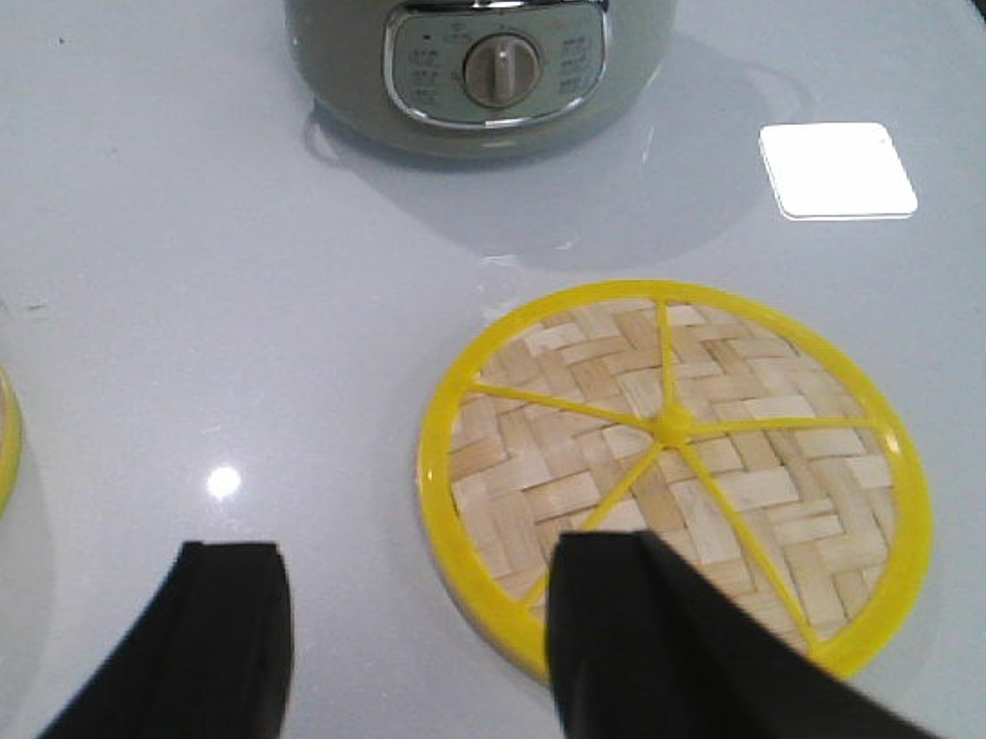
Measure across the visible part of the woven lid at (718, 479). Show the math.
Actual span ≈ 22.2 cm
Edge pixels: (418, 481), (925, 478)
Span in pixels = √((925 - 418)² + (481 - 478)²) = 507 px
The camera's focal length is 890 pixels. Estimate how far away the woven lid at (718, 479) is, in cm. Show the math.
Distance from the camera = focal length · actual span / span in pixels = 890 · 22.2 / 507 = 39.0 cm
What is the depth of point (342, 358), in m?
0.471
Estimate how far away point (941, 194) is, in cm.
52.3
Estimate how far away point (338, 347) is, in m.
0.476
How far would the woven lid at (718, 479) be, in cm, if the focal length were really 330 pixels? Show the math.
Distance from the camera = focal length · actual span / span in pixels = 330 · 22.2 / 507 = 14.4 cm
